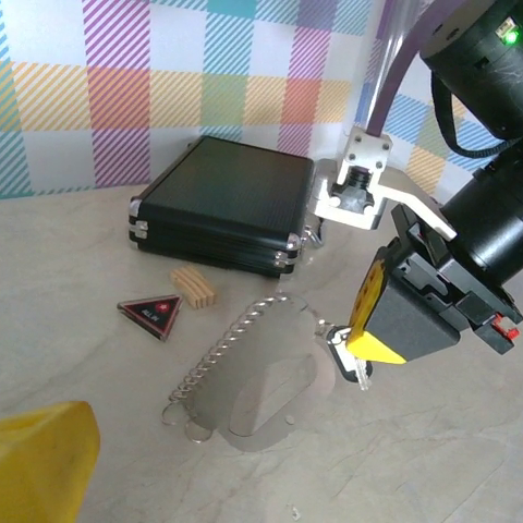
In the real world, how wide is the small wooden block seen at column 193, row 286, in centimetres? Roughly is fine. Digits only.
3

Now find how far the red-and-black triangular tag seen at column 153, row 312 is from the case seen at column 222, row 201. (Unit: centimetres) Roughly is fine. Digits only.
18

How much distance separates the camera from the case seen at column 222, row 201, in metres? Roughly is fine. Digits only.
0.55

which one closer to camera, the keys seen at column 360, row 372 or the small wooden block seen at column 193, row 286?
keys

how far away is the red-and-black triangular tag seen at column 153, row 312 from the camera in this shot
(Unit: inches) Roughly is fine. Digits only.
17

